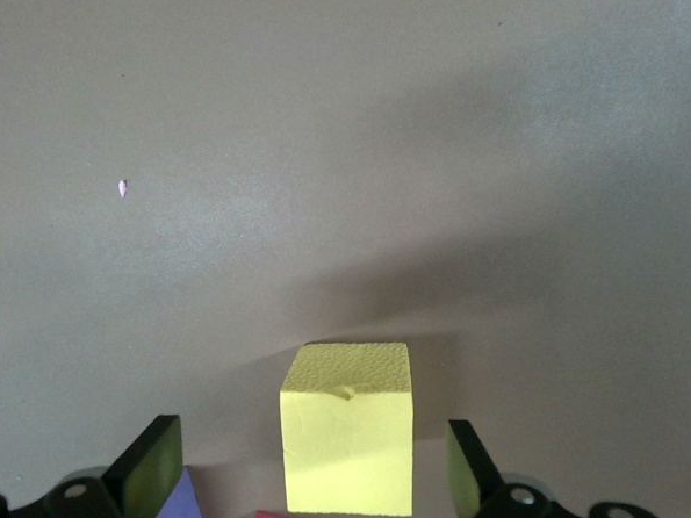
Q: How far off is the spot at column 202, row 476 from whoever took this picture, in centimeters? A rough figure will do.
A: 28 cm
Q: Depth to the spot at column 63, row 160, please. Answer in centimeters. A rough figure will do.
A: 24 cm
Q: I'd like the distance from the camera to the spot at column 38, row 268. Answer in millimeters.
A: 257 mm
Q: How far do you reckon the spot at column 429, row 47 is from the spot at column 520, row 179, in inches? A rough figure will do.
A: 3 in
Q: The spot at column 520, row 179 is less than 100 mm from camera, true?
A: no
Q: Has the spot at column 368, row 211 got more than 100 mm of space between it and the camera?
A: yes
